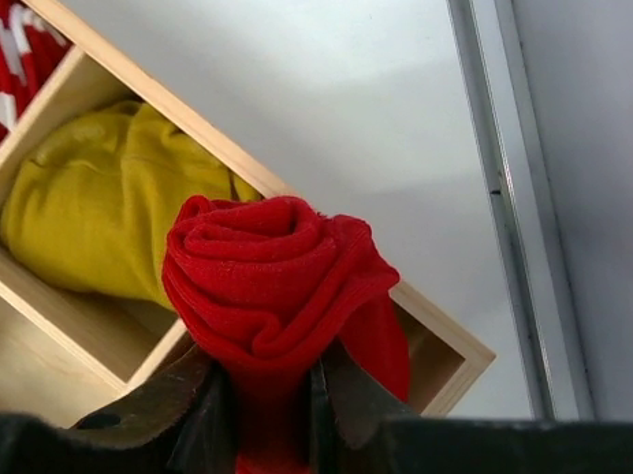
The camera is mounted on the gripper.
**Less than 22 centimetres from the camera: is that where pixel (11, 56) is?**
yes

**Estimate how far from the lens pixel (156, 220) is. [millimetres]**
It's 170 millimetres away.

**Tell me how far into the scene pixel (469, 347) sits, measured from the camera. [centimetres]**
Roughly 16 centimetres.

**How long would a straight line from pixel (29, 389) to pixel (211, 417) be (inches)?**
The distance is about 7 inches.

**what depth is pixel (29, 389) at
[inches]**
It's about 8 inches away.

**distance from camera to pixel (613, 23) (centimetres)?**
Maybe 18 centimetres.

